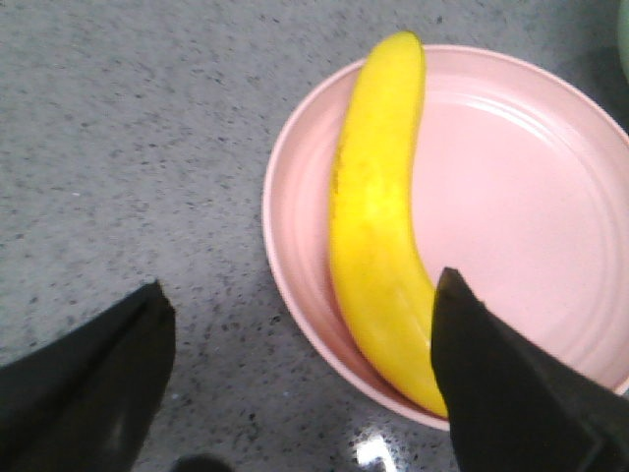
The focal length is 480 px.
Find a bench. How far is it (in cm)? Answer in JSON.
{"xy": [129, 147], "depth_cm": 26.0}
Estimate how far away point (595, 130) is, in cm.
26.0
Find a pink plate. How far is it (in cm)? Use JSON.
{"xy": [512, 186], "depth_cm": 26.3}
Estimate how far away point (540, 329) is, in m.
0.231
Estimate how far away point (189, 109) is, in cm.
27.3
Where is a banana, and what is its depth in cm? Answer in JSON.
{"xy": [378, 225], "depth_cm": 20.6}
